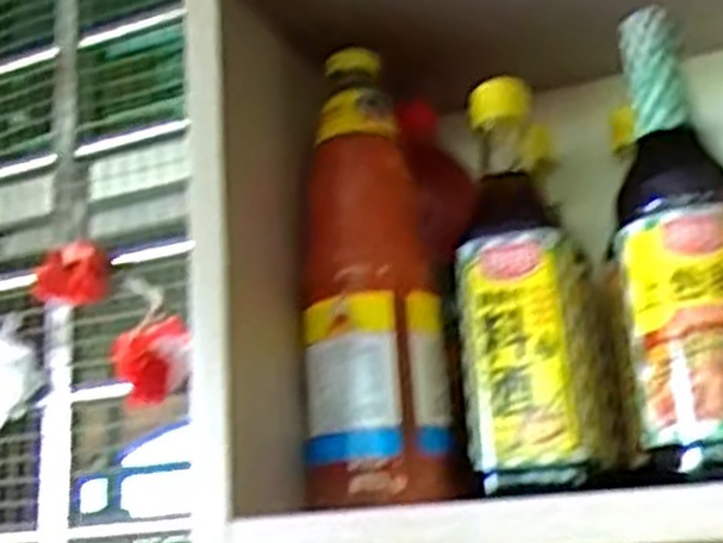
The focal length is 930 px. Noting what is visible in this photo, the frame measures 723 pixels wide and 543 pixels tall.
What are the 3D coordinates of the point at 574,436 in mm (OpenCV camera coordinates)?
(105, 81, 458)

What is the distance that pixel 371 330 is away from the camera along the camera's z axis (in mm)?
494

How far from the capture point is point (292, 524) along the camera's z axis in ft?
1.310

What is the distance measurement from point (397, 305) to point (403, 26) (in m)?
0.226

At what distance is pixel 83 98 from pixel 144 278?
290 mm

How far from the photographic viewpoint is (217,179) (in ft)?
1.601

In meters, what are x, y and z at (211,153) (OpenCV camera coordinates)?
(-0.079, -0.062, 0.492)

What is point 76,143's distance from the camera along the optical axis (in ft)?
3.350

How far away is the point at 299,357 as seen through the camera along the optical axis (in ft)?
1.683

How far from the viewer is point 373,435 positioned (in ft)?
1.531

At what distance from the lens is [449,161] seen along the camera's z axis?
2.114ft

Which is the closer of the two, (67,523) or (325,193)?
(325,193)

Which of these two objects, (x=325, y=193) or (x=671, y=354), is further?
(x=325, y=193)

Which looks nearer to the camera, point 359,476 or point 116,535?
point 359,476

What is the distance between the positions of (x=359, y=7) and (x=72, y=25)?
644 mm

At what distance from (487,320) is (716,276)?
0.381ft

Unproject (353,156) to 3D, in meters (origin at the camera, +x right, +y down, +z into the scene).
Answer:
(-0.005, -0.068, 0.554)

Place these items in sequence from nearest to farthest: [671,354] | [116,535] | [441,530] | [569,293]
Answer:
1. [441,530]
2. [671,354]
3. [569,293]
4. [116,535]

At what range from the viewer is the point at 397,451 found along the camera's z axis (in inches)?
18.48

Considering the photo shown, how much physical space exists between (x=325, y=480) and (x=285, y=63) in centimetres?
25.5

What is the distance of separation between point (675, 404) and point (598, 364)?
0.102 m

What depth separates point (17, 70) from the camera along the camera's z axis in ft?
6.199

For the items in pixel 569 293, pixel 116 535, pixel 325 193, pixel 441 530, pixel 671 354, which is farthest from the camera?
pixel 116 535
